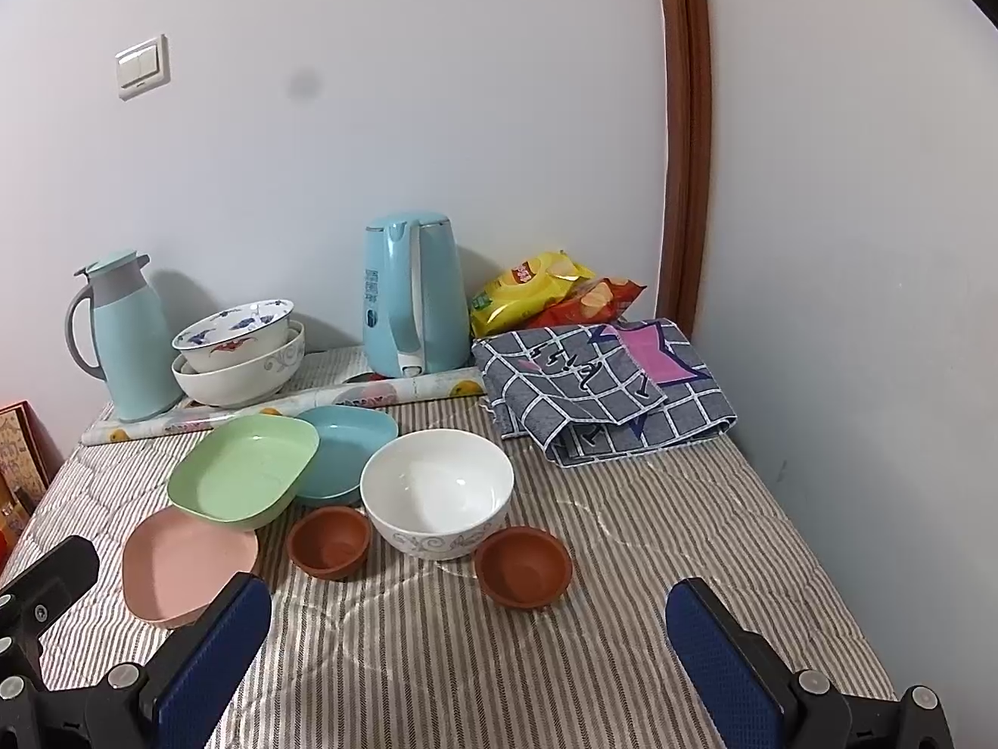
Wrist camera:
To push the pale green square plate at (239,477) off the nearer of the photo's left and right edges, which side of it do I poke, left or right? right
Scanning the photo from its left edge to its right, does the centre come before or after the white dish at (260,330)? after
